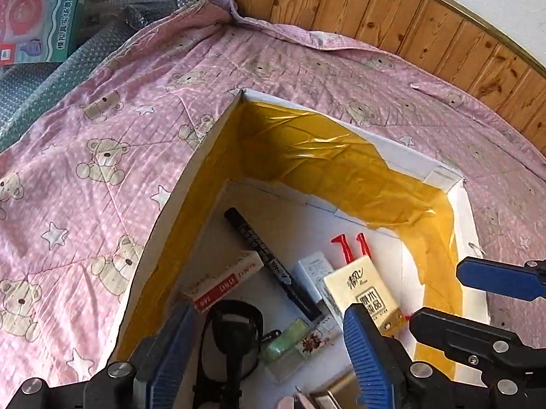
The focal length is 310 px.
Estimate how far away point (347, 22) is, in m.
0.518
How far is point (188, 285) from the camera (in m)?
0.263
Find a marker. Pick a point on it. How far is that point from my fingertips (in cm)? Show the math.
Where the fingertips would meet: at (269, 309), depth ≈ 13.1 cm
Marker: at (293, 290), depth ≈ 27.8 cm
Ahead = object depth − fingertip depth = 27.8 − 13.1 = 14.7 cm
Right of the fingertips ≈ 2.2 cm
Down from the fingertips ≈ 2.2 cm
Straight-line distance = √(ahead² + right² + down²) = √(14.7² + 2.2² + 2.2²) = 15.0 cm
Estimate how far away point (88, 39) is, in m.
0.399
